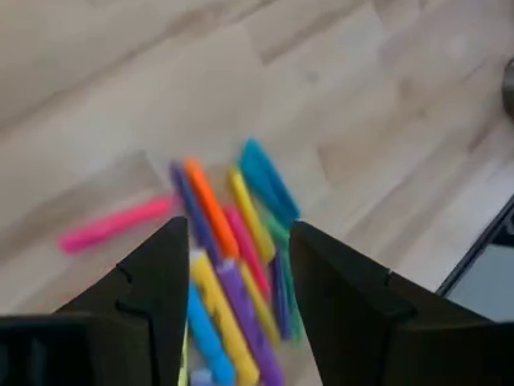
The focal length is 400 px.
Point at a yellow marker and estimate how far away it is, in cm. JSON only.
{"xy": [266, 249], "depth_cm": 32.7}
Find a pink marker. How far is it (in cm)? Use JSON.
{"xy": [96, 232], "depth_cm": 26.5}
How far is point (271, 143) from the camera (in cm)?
33.9
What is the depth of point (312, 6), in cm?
35.8
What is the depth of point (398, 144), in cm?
41.4
